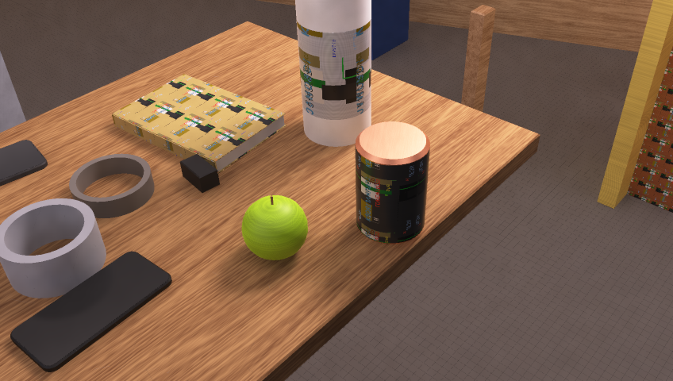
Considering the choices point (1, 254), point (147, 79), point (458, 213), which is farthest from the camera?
point (147, 79)

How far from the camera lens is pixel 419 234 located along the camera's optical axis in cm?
71.4

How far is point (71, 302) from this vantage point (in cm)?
64.0

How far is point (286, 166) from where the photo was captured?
817mm

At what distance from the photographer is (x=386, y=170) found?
25.15 inches

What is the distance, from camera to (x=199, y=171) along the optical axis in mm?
772

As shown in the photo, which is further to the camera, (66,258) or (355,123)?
(355,123)

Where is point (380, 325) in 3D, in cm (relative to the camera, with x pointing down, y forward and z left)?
(35.7, 177.6, -11.7)

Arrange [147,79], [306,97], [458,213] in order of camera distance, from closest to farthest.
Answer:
[458,213], [306,97], [147,79]

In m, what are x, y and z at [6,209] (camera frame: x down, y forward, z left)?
(0.021, 0.766, 0.377)

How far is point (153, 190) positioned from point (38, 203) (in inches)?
5.14

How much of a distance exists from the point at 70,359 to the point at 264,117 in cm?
39.4

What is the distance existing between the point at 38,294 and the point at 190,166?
0.218 metres

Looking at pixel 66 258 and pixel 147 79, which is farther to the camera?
pixel 147 79

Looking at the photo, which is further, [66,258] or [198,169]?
[198,169]

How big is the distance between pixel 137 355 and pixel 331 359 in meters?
1.141

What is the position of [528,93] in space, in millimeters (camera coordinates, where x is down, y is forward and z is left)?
(-391, 2689, -773)

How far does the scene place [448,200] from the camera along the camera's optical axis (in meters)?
0.757

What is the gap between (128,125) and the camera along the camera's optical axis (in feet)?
2.866

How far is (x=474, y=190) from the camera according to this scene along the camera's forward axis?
771mm

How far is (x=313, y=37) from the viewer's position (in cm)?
76.1

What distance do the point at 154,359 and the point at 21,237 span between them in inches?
8.43

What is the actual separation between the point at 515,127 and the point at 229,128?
36.9 cm
